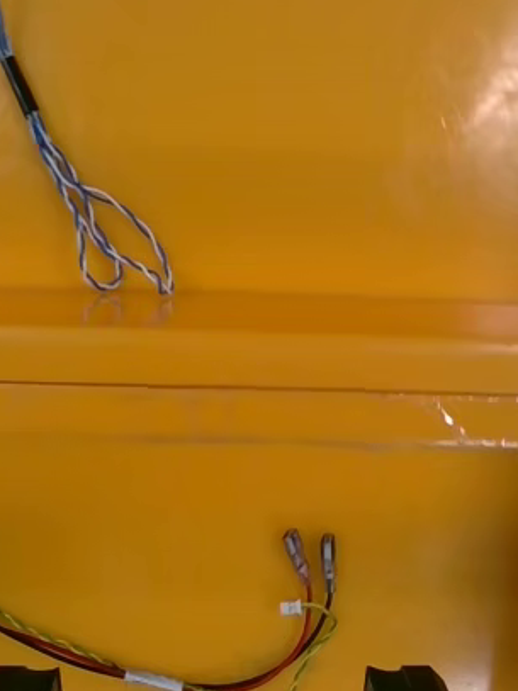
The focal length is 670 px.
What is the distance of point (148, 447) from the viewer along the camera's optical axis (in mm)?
246

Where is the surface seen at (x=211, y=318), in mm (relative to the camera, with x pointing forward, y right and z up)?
(195, -14, 8)

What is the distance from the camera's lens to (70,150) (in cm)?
22.7

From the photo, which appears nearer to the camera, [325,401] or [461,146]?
[325,401]

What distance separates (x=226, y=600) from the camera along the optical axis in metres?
0.26

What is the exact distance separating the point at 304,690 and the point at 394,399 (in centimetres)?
14.9

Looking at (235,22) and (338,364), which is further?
(235,22)

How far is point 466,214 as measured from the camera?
0.798 ft

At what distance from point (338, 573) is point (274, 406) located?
0.357 feet

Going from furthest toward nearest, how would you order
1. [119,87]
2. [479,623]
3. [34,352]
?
[479,623], [119,87], [34,352]

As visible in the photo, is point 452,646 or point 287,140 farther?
point 452,646

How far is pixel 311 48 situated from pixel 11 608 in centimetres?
23.3

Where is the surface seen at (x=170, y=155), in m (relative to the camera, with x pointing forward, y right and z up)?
(0.231, -0.031, 0.065)

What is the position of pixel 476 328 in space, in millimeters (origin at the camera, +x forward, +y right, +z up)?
(199, 63, 5)

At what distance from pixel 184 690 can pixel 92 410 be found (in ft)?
0.48

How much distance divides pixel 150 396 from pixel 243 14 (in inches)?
5.33

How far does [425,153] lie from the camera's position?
0.24m

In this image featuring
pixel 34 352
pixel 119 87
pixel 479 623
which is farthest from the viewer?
pixel 479 623

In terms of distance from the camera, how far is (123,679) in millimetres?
259

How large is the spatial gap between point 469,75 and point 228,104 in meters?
0.08

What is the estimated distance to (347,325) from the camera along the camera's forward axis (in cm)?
19.7

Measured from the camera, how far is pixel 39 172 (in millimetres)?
228

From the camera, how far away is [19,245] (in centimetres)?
23.1
